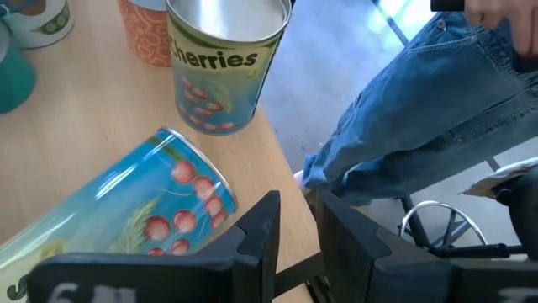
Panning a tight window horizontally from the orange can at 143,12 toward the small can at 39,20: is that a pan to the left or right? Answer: Left
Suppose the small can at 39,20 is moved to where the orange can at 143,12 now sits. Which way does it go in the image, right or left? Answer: Right
